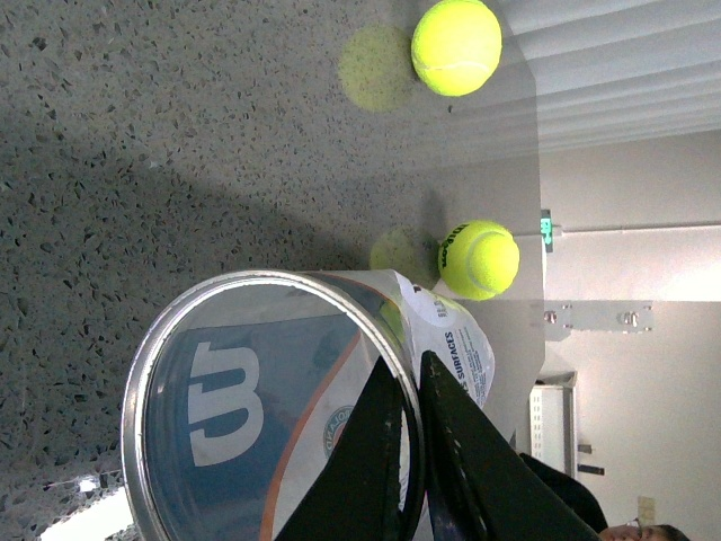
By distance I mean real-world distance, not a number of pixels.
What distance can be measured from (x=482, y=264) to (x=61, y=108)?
0.300 m

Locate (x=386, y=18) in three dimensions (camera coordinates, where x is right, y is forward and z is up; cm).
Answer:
(1.9, 32.0, 18.5)

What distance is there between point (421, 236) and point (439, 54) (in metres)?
0.136

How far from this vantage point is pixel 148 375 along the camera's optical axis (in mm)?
115

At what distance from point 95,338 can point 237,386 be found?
0.140 feet

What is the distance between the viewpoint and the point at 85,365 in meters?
0.126

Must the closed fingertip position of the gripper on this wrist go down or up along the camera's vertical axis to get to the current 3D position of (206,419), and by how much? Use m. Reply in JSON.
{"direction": "down", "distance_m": 0.020}

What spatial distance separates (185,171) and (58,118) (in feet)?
0.142

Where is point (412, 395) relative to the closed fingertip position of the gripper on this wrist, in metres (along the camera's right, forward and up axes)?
(0.001, -0.016, -0.001)

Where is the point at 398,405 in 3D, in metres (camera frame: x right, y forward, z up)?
(0.007, 0.081, -0.023)

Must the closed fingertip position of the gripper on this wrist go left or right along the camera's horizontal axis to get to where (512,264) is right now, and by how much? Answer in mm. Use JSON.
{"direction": "right", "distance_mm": 116}

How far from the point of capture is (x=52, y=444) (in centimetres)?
11.8

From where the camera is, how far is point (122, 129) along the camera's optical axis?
0.456 ft

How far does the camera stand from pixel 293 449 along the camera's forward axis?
5.39 inches

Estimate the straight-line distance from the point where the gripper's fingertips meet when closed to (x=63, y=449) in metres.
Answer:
0.095

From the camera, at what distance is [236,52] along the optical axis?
18.4cm

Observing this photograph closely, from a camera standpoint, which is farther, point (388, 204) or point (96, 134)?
point (388, 204)

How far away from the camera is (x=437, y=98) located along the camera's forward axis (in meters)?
0.416

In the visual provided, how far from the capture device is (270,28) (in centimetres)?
20.4

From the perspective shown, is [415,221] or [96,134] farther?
[415,221]

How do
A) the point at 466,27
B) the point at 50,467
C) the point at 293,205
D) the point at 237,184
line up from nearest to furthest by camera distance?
the point at 50,467 < the point at 237,184 < the point at 293,205 < the point at 466,27

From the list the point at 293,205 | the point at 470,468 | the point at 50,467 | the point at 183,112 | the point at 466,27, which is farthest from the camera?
the point at 466,27

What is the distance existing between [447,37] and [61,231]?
283 millimetres

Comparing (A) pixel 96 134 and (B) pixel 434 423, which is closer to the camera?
(B) pixel 434 423

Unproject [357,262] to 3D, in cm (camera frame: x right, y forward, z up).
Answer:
(-0.1, 27.4, 0.9)

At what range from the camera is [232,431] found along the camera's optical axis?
0.132 m

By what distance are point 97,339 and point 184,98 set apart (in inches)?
3.49
